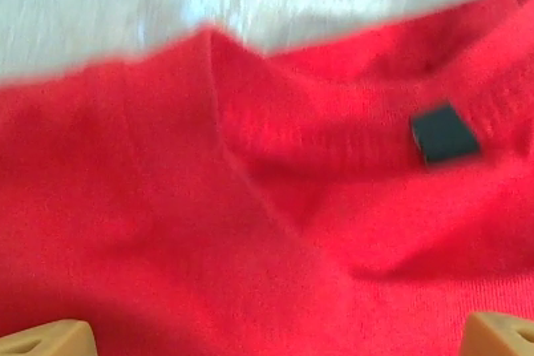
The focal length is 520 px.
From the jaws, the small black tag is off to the right as seen in the photo.
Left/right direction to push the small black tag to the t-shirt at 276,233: left.
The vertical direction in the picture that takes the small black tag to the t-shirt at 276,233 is down.
